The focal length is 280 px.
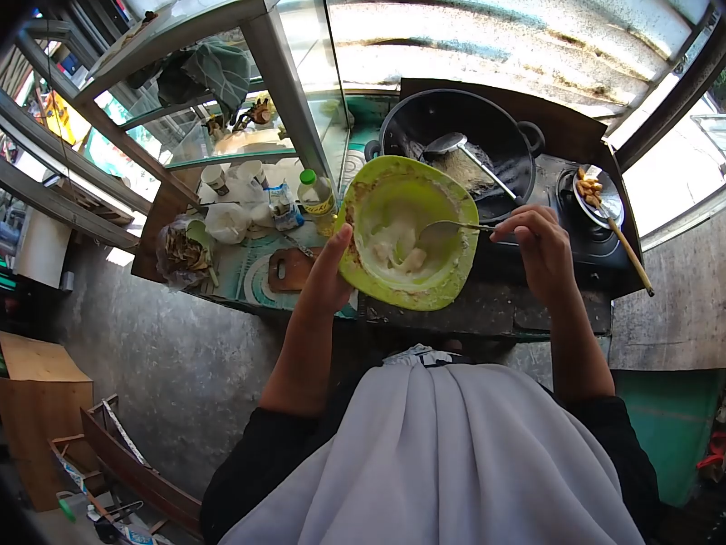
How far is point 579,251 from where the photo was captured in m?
0.651

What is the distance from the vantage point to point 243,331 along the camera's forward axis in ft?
5.015

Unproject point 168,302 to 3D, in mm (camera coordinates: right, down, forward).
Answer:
(-1456, 224, 1702)

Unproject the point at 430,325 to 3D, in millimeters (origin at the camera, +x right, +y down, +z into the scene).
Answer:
(166, 133, 670)

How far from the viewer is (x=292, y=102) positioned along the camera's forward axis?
37.2 centimetres

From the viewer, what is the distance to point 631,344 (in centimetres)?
119.7

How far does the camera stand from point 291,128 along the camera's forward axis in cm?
43.4

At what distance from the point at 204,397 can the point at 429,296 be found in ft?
5.935

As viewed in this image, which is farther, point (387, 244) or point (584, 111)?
point (584, 111)

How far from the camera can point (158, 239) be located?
682mm

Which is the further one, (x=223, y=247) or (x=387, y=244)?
(x=223, y=247)

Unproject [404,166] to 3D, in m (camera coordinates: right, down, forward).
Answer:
(0.049, -0.126, 0.313)

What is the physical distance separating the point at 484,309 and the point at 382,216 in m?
0.455

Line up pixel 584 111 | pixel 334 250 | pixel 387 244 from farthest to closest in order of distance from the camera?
pixel 584 111, pixel 387 244, pixel 334 250

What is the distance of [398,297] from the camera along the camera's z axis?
30.7 cm

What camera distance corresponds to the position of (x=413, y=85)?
0.616 meters

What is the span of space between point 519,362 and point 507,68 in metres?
1.472

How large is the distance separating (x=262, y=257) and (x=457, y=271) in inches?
22.82

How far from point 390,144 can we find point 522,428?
1.991ft

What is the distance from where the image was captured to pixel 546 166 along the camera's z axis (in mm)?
678

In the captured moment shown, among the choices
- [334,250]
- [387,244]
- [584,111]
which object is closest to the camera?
[334,250]

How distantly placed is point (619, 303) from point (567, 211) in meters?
1.578
